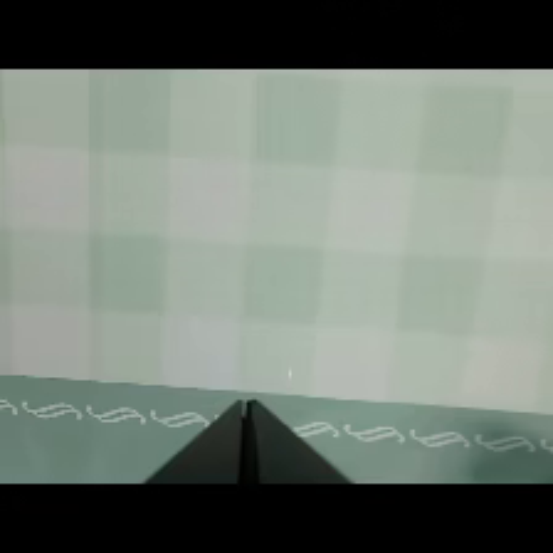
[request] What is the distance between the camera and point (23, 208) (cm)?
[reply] About 30.5 centimetres.
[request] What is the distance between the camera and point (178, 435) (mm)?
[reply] About 334 millimetres.
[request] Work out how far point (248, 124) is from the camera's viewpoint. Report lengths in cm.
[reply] About 29.1 centimetres.
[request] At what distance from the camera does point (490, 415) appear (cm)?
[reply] About 32.6 centimetres.
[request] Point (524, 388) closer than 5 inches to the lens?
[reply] No.
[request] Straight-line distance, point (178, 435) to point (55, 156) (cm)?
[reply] About 17.1 centimetres.
